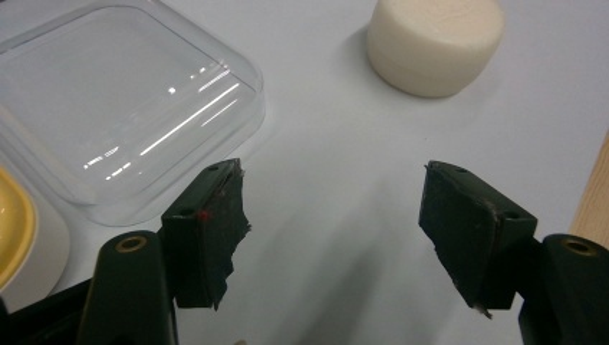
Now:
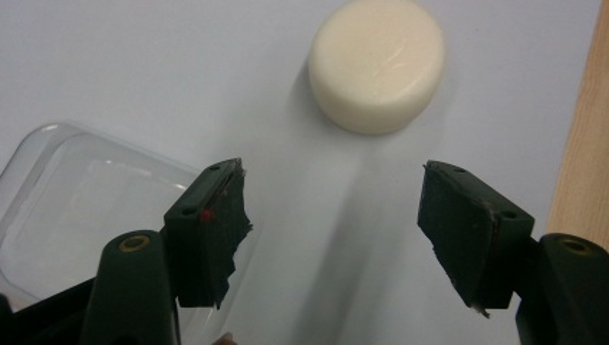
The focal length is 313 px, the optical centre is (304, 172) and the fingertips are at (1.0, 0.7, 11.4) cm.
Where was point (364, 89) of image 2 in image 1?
[427, 24]
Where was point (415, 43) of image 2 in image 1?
[482, 11]
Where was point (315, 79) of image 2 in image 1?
[378, 13]
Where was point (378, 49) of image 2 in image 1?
[445, 6]
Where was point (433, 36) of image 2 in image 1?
[498, 12]
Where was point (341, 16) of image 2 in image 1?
out of view
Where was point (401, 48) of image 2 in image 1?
[469, 10]
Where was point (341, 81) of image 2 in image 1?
[407, 12]
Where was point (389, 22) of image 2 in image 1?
out of view
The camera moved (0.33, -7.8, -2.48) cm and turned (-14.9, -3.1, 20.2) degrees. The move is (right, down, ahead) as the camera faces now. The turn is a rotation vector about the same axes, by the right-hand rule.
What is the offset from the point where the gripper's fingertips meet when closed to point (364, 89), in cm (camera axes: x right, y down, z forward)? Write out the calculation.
In image 1: (427, 24)
Lens distortion: small
Corrected for the turn = (427, 24) rotated by (14.9, 3.1, -20.2) degrees = (385, -144)
Shift in y = -144 - 89 = -233 px
Pixels from centre = -144 - 172 = -316 px
Depth = (focal length * move down - pixels from centre * move ahead) / shift = (313 * (-7.8) - (-316) * (-2.48)) / (-233) = (-2441.4 - 783.68) / (-233) = -3225.08 / (-233) = 13.8 cm
Right of the camera = (x - centre x) * depth / focal length = (364 - 304) * 13.8 / 313 = 2.6 cm
Down from the camera = (y - centre y) * depth / focal length = (89 - 172) * 13.8 / 313 = -3.7 cm
From the fingertips = (right, down, depth) - fingertips = (2.6, -3.7, 13.8) - (1.0, 0.7, 11.4) = (1.6, -4.4, 2.4) cm
If I closed now, would that point be between the fingertips? no
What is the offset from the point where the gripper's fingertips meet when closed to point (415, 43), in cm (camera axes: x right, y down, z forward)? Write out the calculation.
In image 1: (482, 11)
Lens distortion: small
Corrected for the turn = (482, 11) rotated by (14.9, 3.1, -20.2) degrees = (448, -194)
Shift in y = -194 - 43 = -237 px
Pixels from centre = -194 - 172 = -366 px
Depth = (focal length * move down - pixels from centre * move ahead) / shift = (313 * (-7.8) - (-366) * (-2.48)) / (-237) = (-2441.4 - 907.68) / (-237) = -3349.08 / (-237) = 14.1 cm
Right of the camera = (x - centre x) * depth / focal length = (415 - 304) * 14.1 / 313 = 5.0 cm
Down from the camera = (y - centre y) * depth / focal length = (43 - 172) * 14.1 / 313 = -5.8 cm
From the fingertips = (right, down, depth) - fingertips = (5.0, -5.8, 14.1) - (1.0, 0.7, 11.4) = (4.0, -6.5, 2.7) cm
If I closed now, would that point be between the fingertips? no
